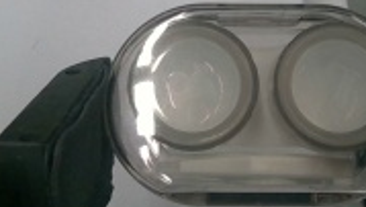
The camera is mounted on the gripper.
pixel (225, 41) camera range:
7.9 centimeters
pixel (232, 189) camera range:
8.1 centimeters
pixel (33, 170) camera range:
6.6 centimeters
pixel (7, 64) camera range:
17.5 centimeters
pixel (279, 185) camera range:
8.0 centimeters
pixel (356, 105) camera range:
7.6 centimeters
